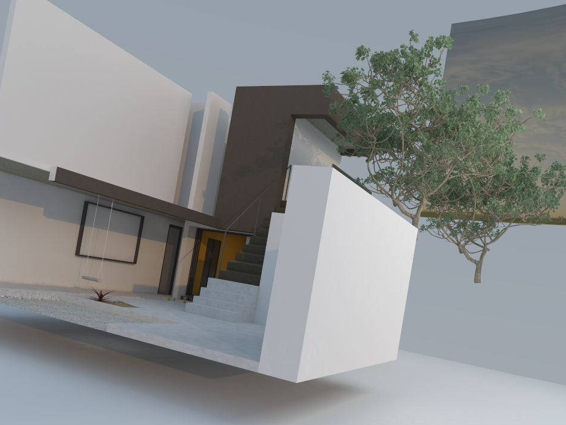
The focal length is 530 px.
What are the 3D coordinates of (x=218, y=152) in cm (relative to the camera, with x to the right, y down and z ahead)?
(-186, -172, 1558)

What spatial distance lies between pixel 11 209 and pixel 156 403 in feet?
21.6

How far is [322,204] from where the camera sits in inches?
228

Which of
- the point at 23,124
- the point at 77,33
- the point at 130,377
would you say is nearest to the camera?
the point at 130,377

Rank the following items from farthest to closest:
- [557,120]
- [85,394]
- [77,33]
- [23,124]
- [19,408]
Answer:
[557,120] → [77,33] → [23,124] → [85,394] → [19,408]

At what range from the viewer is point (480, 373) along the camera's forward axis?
48.9 feet

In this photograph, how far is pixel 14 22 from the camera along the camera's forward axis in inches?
420

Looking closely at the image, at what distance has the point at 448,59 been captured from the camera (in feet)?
81.3

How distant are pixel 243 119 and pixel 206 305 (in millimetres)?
5639

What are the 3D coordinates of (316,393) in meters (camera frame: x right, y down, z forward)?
(0.54, 2.88, 8.24)

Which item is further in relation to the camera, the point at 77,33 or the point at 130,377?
the point at 77,33

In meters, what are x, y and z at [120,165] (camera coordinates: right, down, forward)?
(-4.04, -1.15, 13.34)

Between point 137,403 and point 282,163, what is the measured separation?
8263mm

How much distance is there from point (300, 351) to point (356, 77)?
18.5ft

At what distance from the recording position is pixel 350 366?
7.04 m

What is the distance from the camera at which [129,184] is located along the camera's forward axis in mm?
13676

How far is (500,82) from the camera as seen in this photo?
23.2m

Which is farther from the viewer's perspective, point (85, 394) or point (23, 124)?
point (23, 124)

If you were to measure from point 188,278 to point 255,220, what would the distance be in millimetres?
2941

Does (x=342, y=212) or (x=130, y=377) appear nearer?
(x=342, y=212)

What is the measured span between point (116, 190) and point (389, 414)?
22.0 ft

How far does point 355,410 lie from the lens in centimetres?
747

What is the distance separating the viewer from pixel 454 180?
16113 millimetres
